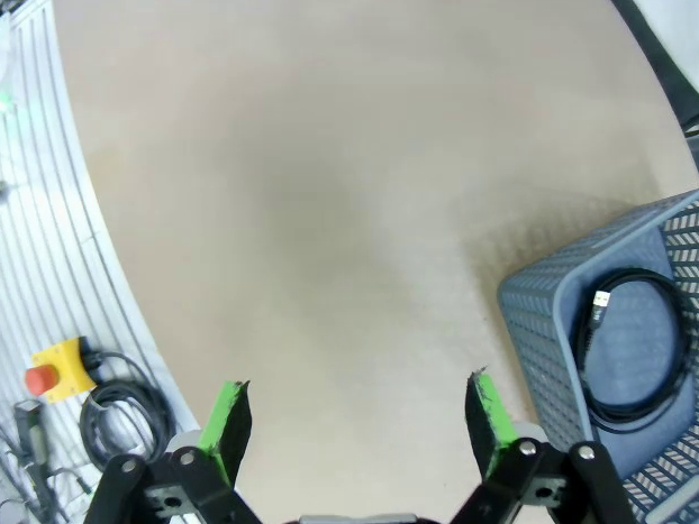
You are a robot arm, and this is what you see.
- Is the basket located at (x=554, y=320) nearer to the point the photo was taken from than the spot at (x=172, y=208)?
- Yes
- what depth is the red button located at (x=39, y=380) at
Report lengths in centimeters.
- The red button located at (x=39, y=380) sits about 38.7 cm away.
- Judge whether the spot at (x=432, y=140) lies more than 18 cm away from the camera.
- Yes
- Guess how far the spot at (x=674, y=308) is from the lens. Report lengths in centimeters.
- Depth: 33.1 cm.
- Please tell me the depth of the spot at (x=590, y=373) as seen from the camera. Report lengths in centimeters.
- Roughly 33.5 cm from the viewpoint.
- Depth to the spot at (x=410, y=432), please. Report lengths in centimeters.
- I'd estimate 33.9 cm.
